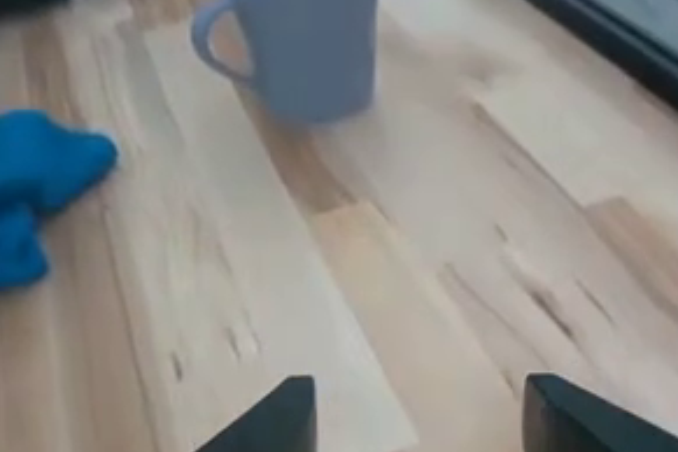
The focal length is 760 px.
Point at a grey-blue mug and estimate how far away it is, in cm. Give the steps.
Location: (322, 33)
Edges: (197, 12), (374, 20)
Size in the image = √((374 - 197)² + (20 - 12)²) = 177 px
True size ≈ 9.8 cm
Depth = focal length × true size / size in the image = 760 × 9.8 / 177 = 42.1 cm
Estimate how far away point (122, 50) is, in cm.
55.8
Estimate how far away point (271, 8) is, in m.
0.401
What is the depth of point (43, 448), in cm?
30.9
